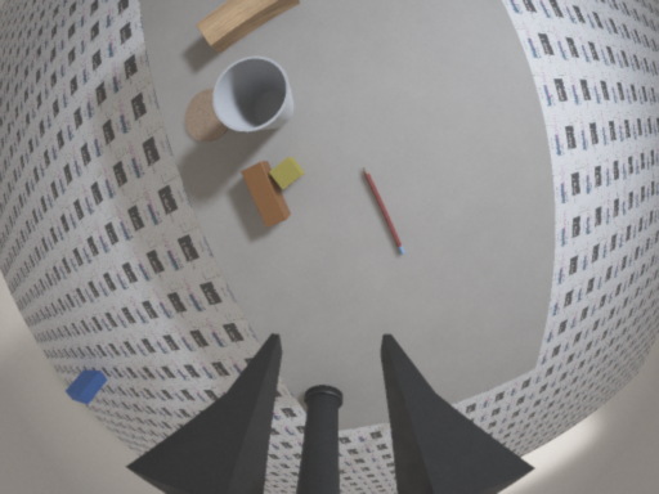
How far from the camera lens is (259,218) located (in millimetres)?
391

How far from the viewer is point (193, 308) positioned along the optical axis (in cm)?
125.2

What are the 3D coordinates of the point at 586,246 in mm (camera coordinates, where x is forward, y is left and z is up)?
(1046, -1606, 4)

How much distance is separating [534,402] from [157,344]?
319.8 centimetres

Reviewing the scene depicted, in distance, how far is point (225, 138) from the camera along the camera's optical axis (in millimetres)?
349

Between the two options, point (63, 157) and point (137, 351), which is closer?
point (63, 157)

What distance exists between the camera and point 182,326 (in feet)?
4.283

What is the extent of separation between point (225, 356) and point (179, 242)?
733mm

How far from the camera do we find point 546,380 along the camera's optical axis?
1461mm

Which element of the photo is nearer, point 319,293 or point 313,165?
point 313,165

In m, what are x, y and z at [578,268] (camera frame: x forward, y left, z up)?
(1.098, -1.587, -0.135)

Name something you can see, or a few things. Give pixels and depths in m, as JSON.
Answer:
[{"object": "coaster", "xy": [204, 117], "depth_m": 0.333}, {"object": "pencil", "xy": [384, 211], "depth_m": 0.374}, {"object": "block", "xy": [287, 173], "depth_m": 0.331}, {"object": "cup", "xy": [252, 95], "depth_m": 0.308}]

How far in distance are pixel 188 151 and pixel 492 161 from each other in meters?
0.491

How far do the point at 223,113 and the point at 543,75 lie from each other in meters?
1.460

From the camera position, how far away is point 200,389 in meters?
1.515

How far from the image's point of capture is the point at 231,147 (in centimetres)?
35.4

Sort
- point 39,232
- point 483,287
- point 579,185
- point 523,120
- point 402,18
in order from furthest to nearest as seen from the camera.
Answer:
1. point 39,232
2. point 579,185
3. point 483,287
4. point 523,120
5. point 402,18

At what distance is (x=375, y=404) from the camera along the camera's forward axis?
0.541 meters
